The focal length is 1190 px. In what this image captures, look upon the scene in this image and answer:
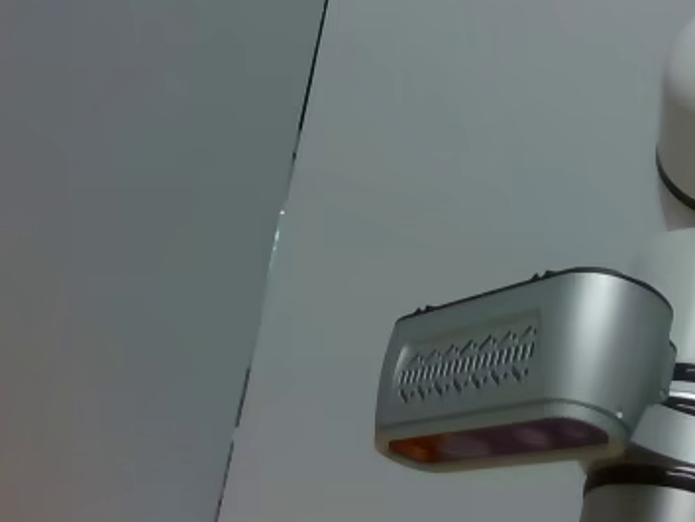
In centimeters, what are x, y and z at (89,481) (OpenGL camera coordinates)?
(-15.6, -13.4, -71.9)

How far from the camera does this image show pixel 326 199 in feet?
2.98

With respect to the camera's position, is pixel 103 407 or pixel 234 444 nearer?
pixel 103 407

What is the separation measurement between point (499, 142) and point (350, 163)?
11.2cm

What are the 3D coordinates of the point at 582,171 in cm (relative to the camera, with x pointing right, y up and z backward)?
(17.0, 6.5, -87.5)

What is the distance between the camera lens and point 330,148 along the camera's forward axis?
0.91 metres

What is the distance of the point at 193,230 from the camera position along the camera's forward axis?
0.78 meters

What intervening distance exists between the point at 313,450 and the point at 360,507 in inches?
2.12

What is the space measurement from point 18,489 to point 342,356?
0.30 meters

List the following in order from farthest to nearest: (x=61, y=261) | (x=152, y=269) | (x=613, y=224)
(x=613, y=224) → (x=152, y=269) → (x=61, y=261)

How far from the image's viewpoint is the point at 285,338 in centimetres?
89.8

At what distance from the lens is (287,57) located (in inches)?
34.34

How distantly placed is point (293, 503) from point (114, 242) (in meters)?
0.28

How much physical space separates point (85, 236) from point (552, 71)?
1.276 ft

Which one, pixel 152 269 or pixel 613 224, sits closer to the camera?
pixel 152 269

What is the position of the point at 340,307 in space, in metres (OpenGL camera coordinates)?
(-0.005, -0.035, -0.895)

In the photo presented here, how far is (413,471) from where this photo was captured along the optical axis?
0.87 meters

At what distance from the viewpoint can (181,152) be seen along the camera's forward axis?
754 millimetres

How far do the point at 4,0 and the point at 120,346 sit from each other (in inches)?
9.18

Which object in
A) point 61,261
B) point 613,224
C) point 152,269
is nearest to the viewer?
point 61,261

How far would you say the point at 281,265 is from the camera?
2.973 ft

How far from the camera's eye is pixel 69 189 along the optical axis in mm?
651

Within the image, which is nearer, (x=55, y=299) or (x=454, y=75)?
(x=55, y=299)
